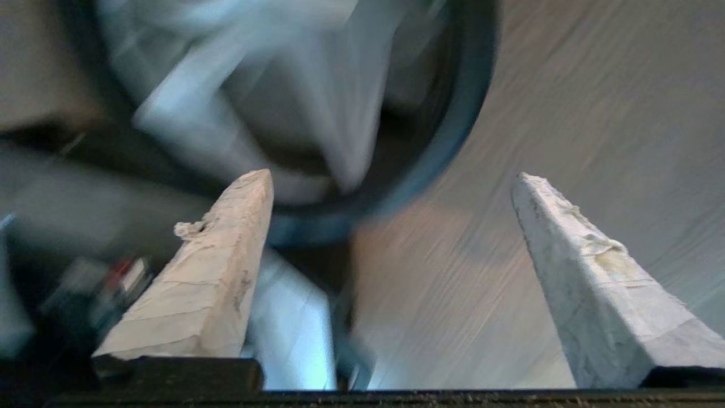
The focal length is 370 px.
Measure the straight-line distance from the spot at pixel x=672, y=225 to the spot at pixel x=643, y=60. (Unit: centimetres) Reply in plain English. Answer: Around 27.3 cm.
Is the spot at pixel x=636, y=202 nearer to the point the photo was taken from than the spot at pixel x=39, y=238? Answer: No
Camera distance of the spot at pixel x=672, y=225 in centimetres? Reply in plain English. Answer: Depth: 55.3 cm.
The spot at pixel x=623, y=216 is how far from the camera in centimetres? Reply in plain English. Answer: 55.6 cm, roughly.
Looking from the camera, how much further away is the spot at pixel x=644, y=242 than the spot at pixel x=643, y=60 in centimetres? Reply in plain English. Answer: Depth difference is 14.3 cm.
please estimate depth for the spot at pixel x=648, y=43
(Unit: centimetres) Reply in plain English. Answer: Approximately 42.4 cm.
